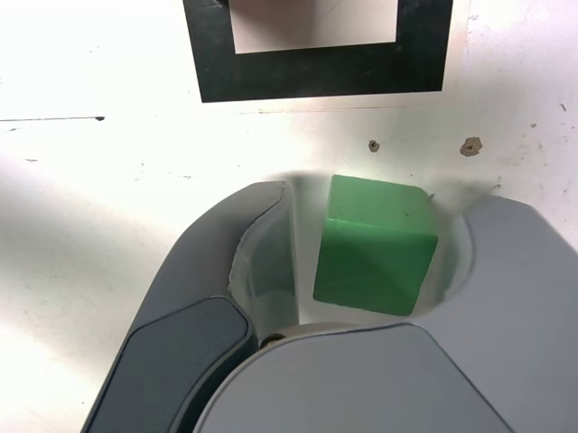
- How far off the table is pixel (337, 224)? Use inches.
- Pixel (337, 224) is 1.7 inches above the table.
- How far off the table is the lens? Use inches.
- The lens's height over the table is 5.8 inches.
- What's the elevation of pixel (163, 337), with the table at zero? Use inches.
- Relative to the table, the height of pixel (163, 337) is 4.1 inches.
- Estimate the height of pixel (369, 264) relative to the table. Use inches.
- Relative to the table, the height of pixel (369, 264) is 1.8 inches.
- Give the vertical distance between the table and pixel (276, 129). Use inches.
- Measured up from the table, pixel (276, 129) is at 0.0 inches.
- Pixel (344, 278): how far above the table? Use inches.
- Relative to the table, the height of pixel (344, 278) is 1.8 inches.
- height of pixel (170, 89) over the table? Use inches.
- Measured up from the table, pixel (170, 89) is at 0.0 inches.
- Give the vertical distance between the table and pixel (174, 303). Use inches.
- Measured up from the table, pixel (174, 303) is at 3.8 inches.
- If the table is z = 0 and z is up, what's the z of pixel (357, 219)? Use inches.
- Measured up from the table, pixel (357, 219) is at 1.6 inches.
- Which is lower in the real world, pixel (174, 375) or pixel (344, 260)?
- Of pixel (174, 375) and pixel (344, 260), pixel (344, 260) is lower.
